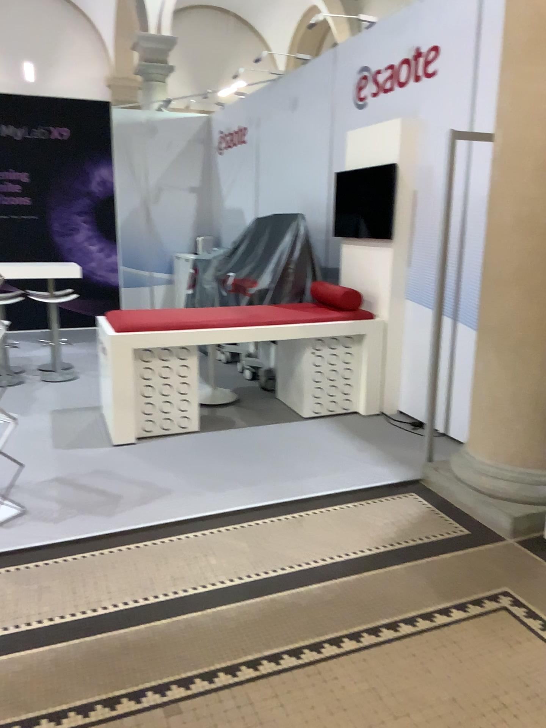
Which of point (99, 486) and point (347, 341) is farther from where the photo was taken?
point (347, 341)

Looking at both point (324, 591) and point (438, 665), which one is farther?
point (324, 591)

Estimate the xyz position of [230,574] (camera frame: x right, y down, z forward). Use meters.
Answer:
(-0.18, 0.92, 2.56)

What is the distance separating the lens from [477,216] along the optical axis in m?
3.71

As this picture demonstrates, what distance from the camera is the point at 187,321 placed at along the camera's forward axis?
4305mm

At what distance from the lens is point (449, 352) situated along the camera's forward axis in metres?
3.53

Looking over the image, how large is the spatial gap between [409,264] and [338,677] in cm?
306

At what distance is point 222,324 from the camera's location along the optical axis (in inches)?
169

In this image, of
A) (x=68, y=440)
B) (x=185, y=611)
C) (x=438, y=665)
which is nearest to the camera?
(x=438, y=665)

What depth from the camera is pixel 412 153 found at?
425 centimetres

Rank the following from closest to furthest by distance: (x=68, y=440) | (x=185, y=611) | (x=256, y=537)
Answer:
(x=185, y=611)
(x=256, y=537)
(x=68, y=440)

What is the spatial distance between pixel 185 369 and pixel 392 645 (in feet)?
8.30

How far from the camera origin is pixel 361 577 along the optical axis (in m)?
2.58

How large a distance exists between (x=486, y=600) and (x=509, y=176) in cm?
188

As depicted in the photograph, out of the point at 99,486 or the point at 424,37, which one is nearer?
the point at 99,486

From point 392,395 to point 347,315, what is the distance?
74cm

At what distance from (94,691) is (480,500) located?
203 cm

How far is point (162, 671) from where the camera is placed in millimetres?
2014

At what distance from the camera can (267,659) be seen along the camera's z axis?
207cm

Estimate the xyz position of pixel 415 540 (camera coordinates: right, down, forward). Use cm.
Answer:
(68, 87, 286)

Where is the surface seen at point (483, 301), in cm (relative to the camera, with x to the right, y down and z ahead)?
(106, -27, 302)

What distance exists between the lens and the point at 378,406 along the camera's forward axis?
4789 millimetres

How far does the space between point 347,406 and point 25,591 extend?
284cm
